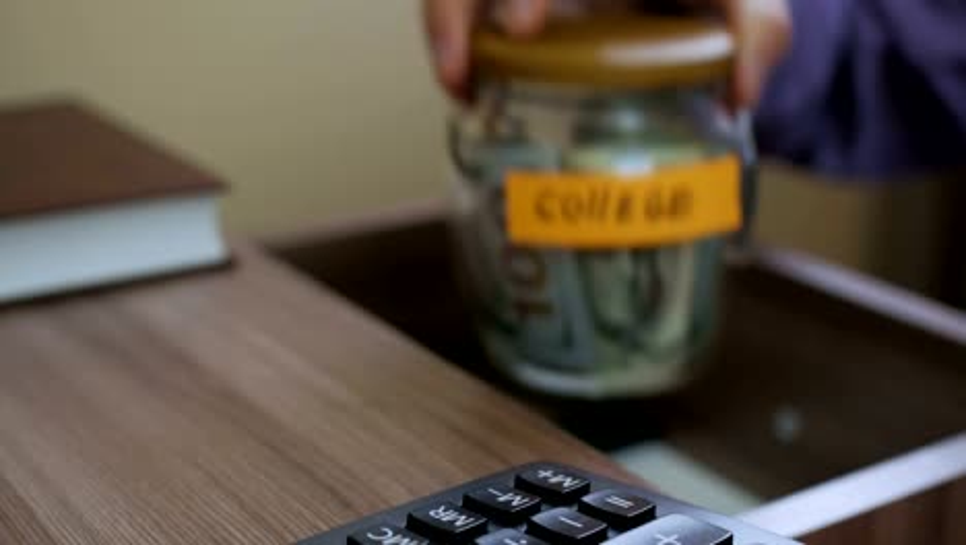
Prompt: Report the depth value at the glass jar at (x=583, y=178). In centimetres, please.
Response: 63.3 cm.

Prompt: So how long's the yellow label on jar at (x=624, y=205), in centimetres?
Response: 7.6 cm.

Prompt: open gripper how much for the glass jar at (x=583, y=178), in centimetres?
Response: 9.3 cm.

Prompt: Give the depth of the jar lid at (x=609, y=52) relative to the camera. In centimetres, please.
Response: 61.9 cm.

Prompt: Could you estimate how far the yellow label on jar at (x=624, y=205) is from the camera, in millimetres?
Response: 632 mm.

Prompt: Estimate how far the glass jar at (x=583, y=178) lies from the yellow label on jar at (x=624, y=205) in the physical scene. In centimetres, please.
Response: 1.6 cm.

